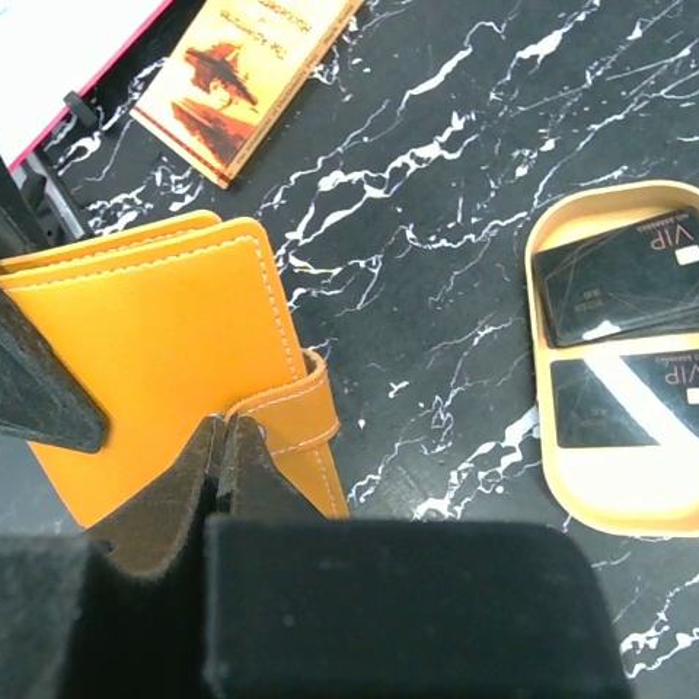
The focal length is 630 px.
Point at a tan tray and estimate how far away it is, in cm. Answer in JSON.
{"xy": [676, 488], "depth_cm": 35.2}
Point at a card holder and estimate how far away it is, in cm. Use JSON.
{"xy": [152, 302], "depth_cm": 14.0}
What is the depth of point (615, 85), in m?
0.392
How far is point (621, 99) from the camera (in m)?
0.390
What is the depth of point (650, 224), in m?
0.353
